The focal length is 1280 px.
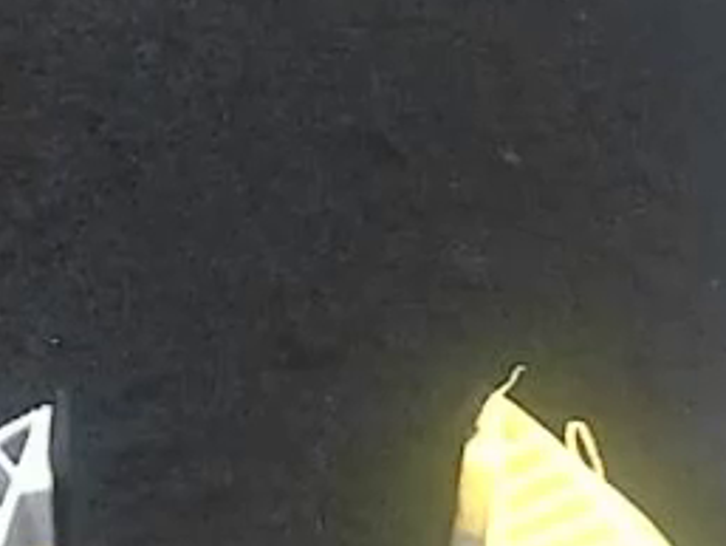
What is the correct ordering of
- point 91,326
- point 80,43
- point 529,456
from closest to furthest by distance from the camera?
point 529,456 → point 91,326 → point 80,43

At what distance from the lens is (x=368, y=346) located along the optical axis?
24.3cm

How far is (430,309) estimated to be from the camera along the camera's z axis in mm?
254

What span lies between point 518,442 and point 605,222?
0.536ft

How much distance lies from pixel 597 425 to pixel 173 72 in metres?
0.11

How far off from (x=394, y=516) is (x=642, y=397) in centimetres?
6.5

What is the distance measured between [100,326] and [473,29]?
0.13 meters

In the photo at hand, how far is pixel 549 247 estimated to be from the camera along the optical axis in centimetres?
27.6

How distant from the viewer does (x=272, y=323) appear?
0.24m

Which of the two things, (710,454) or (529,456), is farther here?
(710,454)

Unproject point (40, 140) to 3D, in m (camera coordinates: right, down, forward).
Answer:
(-0.061, -0.025, 0.238)

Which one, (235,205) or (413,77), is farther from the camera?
(413,77)

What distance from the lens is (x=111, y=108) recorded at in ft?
0.82

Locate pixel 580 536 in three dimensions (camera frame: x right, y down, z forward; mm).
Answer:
(19, 23, 117)

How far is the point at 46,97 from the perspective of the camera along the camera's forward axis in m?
0.24

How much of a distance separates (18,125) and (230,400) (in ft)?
0.22

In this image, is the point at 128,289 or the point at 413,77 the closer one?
the point at 128,289

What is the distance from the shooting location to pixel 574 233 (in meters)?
0.28

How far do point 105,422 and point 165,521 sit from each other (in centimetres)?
1.9

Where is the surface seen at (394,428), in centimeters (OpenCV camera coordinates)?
(0.6, 2.8, 23.6)

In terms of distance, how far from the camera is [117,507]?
0.674ft

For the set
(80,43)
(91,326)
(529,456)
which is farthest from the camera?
(80,43)

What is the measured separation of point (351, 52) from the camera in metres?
0.28
